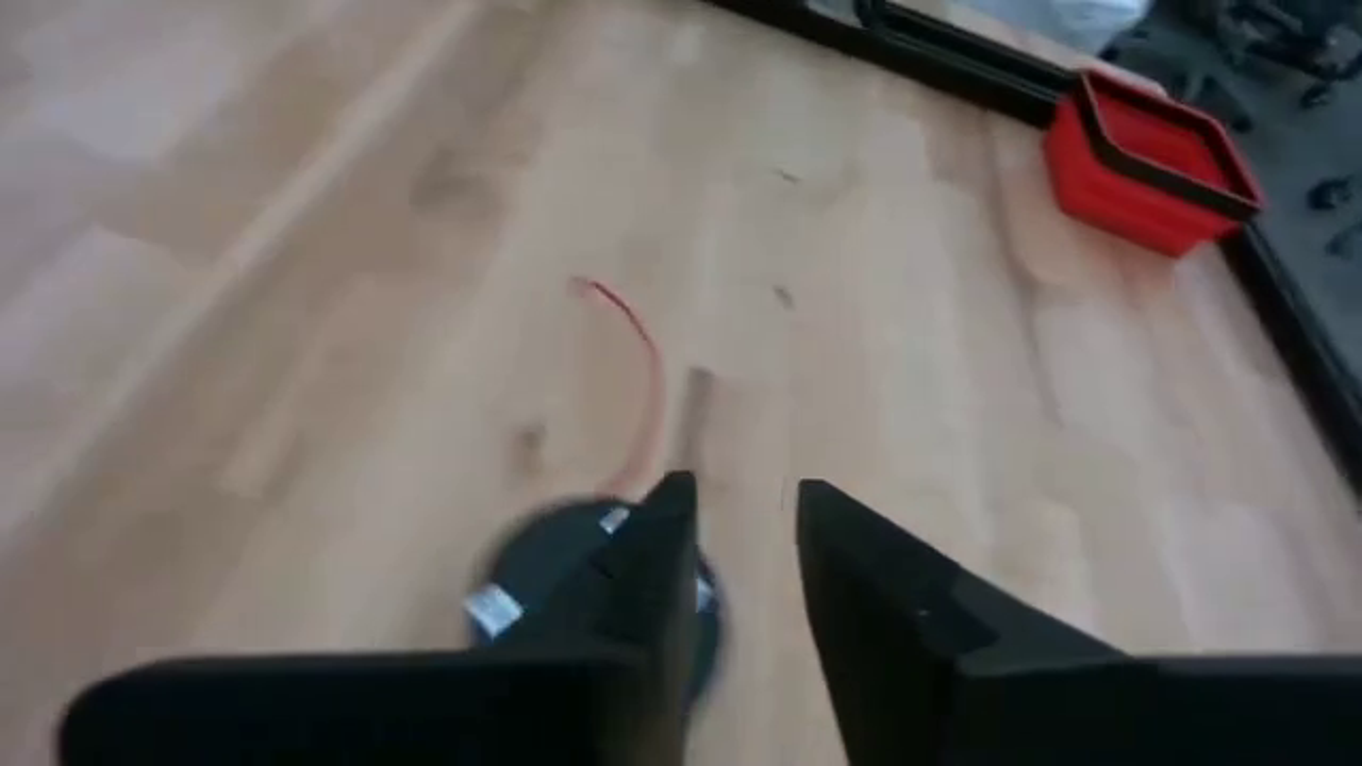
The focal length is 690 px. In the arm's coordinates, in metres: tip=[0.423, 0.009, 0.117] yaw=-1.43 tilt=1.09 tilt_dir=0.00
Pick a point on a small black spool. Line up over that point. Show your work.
Small black spool: pixel (565, 533)
Where the gripper would land: (610, 714)
Offset right in the image ≈ -0.022 m
Offset up in the image ≈ 0.035 m
Image right, in the arm's axes = (cos(yaw), sin(yaw)) = (cos(-1.43), sin(-1.43)) = (0.140, -0.990)
Image up, in the arm's axes = (-sin(yaw), cos(yaw)) = (0.990, 0.140)
Move = offset right * image right + offset up * image up = -0.022 * (0.140, -0.990) + 0.035 * (0.990, 0.140) = (0.032, 0.027) m
Target = tip + move = (0.423, 0.009) + (0.032, 0.027) = (0.455, 0.036) m
Distance to move = sqrt(0.032^2 + 0.027^2) = 0.042 m
Already lined up (within 0.02 m)? 0.042 >= 0.02, so no
